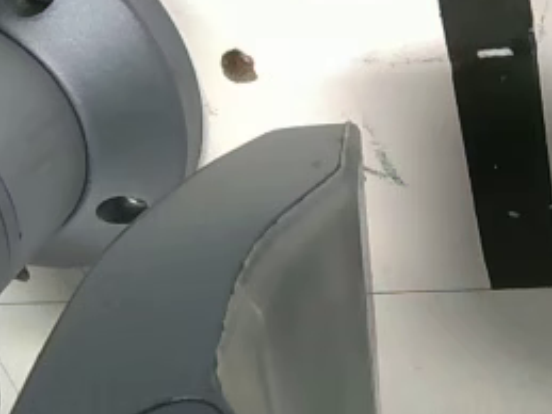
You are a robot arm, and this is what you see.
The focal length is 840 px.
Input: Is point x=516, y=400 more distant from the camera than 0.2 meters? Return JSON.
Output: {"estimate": true}
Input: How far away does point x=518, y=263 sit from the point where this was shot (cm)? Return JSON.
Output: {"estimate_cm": 21.7}
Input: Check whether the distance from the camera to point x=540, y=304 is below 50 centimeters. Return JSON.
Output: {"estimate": true}
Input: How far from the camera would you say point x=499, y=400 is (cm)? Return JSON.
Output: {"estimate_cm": 24.6}
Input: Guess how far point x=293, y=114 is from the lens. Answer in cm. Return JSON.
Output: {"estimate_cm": 21.1}
